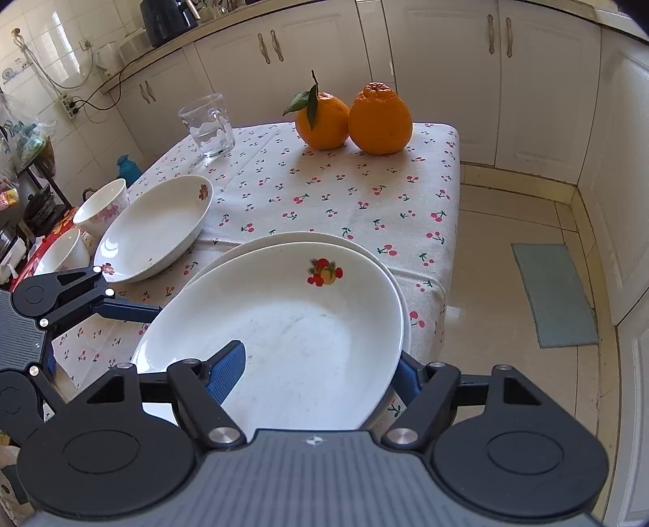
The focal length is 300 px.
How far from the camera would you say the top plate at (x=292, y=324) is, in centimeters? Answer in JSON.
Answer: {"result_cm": 17.2}
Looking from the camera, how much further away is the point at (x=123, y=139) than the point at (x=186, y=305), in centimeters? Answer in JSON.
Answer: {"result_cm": 135.3}
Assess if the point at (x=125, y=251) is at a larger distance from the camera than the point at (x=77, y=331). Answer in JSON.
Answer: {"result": true}
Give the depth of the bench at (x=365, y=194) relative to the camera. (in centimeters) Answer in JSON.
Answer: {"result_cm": 31.1}
